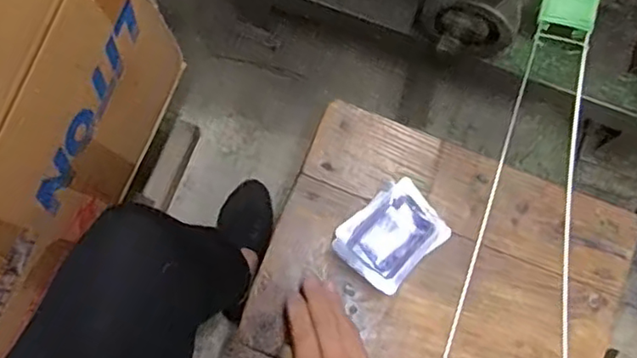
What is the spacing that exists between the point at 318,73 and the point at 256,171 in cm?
21.0

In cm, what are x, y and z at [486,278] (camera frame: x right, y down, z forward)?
(15.5, 9.2, 55.7)

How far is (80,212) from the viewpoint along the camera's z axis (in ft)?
2.13

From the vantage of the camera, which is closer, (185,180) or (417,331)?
(417,331)

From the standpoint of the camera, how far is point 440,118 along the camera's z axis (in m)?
1.06

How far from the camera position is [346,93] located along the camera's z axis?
108.1cm

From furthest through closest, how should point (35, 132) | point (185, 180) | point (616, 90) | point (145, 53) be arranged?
point (185, 180)
point (616, 90)
point (145, 53)
point (35, 132)

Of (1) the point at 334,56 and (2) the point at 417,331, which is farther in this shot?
(1) the point at 334,56

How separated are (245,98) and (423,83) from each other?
0.32 meters

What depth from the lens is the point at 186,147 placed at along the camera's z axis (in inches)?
40.38

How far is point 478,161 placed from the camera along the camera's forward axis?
0.58 m

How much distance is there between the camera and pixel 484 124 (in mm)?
1059

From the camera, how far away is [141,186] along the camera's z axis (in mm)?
999

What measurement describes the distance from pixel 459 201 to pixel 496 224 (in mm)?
40

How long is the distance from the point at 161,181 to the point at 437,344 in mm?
617

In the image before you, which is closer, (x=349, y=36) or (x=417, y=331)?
(x=417, y=331)

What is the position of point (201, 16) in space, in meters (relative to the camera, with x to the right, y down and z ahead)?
(-0.204, -0.283, 1.052)

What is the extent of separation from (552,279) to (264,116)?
0.64m

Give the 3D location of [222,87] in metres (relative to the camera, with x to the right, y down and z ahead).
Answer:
(-0.171, -0.163, 1.071)

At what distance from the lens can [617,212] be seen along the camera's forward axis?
0.57 m

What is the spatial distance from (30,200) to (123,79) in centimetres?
17.7

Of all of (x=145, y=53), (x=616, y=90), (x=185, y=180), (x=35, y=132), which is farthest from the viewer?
(x=185, y=180)

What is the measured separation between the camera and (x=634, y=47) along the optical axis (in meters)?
1.11
